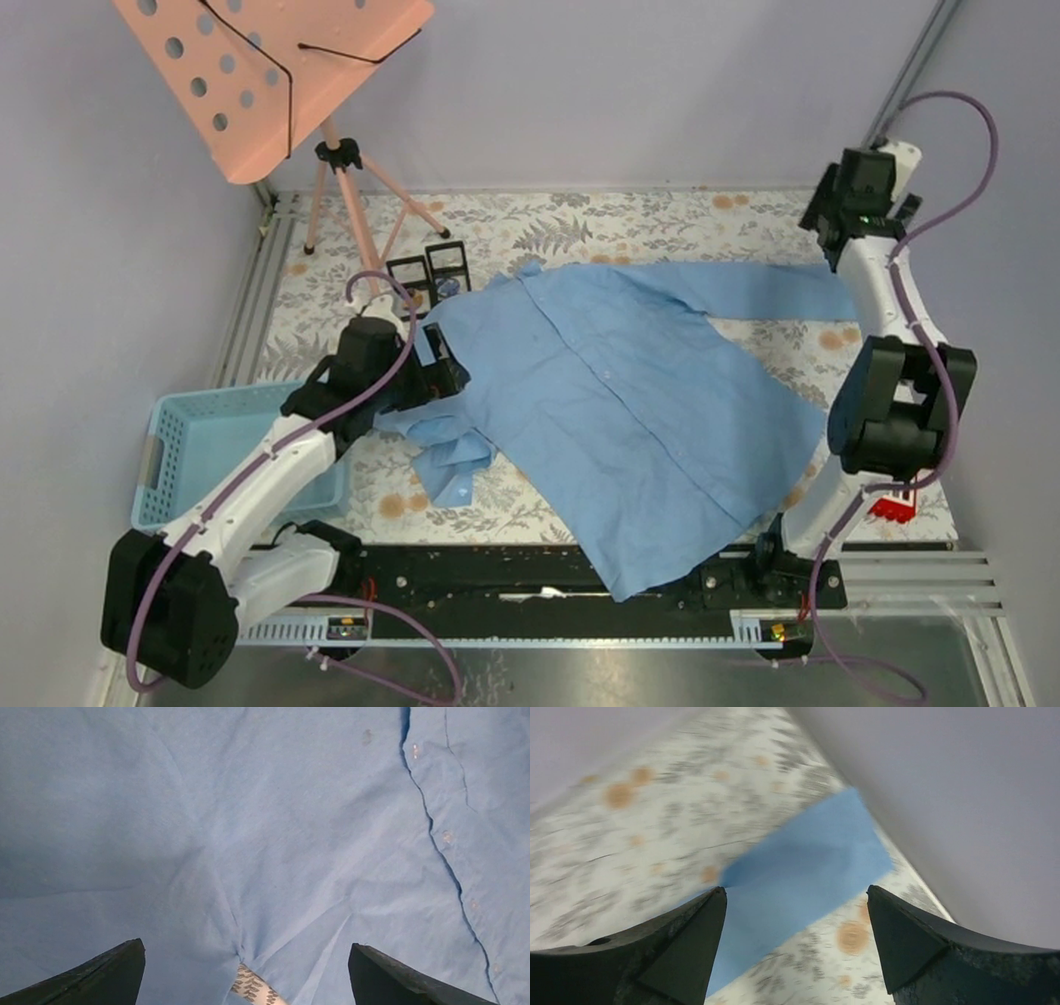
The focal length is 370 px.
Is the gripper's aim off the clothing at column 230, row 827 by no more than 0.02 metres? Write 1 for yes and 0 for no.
0
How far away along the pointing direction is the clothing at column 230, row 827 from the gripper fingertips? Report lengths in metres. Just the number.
0.120
